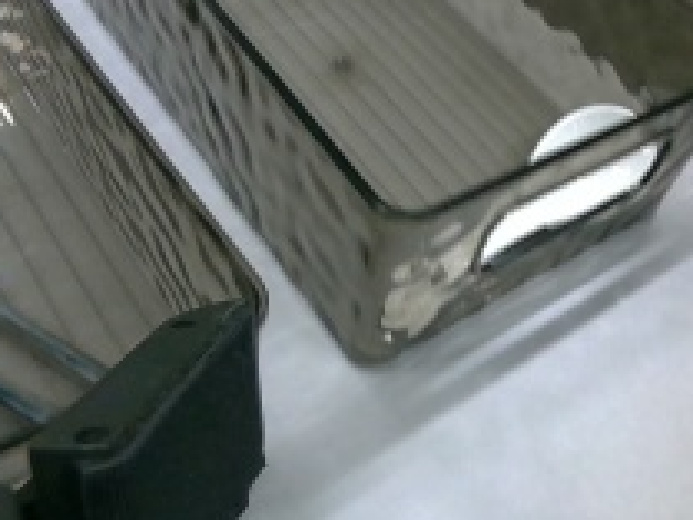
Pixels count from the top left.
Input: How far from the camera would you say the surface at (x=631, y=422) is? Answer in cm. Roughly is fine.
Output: Around 23 cm
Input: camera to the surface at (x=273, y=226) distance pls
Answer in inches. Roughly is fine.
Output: Around 9 in
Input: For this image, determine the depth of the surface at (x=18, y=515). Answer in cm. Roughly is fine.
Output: Around 7 cm
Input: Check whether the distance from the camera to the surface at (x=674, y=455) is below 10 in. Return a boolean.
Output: True
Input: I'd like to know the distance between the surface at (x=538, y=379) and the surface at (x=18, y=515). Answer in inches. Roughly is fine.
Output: Around 8 in
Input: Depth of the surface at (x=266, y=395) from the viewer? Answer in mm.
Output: Around 223 mm
